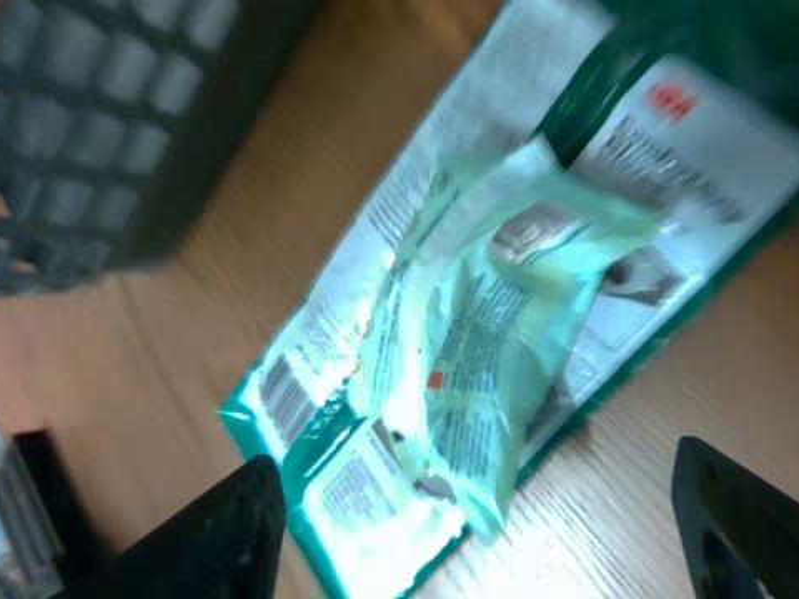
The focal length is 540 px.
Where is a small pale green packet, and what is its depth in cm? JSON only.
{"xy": [490, 288], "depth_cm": 17.0}
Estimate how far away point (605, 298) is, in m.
0.189
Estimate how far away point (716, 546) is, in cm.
6.6
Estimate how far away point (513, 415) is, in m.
0.182
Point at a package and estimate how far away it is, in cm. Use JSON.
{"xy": [708, 102], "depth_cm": 17.4}
